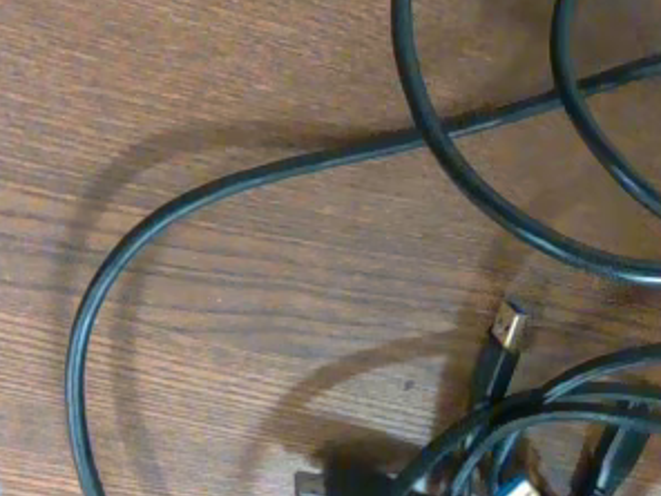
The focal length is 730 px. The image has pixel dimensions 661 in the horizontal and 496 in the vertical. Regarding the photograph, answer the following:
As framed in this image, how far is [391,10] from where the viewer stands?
0.218 metres

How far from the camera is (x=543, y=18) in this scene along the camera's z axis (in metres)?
0.226

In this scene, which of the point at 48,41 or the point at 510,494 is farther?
the point at 510,494

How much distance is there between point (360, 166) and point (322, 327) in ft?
0.176

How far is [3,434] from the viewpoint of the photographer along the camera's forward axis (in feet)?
0.757

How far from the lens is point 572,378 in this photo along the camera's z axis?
0.252 meters

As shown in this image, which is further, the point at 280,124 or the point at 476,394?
the point at 476,394

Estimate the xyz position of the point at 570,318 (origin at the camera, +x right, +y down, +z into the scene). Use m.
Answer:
(0.084, 0.024, 0.251)

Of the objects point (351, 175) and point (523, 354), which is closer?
point (351, 175)

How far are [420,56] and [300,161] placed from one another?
50 millimetres

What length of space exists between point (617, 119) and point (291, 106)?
10.9 cm

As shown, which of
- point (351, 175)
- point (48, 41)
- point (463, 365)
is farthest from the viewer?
point (463, 365)

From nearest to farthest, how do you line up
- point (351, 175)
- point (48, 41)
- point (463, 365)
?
point (48, 41) < point (351, 175) < point (463, 365)

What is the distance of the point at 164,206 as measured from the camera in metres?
0.221

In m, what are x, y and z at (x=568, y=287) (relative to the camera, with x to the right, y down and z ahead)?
(0.082, 0.013, 0.248)

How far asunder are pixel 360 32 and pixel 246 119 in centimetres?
4.4

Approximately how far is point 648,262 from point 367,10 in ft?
0.418

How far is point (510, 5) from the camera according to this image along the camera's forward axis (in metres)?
0.224

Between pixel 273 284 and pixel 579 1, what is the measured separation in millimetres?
134

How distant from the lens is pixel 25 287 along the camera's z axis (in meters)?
0.221

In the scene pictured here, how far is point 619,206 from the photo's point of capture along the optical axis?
245 mm

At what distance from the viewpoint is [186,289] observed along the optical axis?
0.751 feet

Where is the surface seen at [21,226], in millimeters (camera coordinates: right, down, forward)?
(-91, -6, 217)
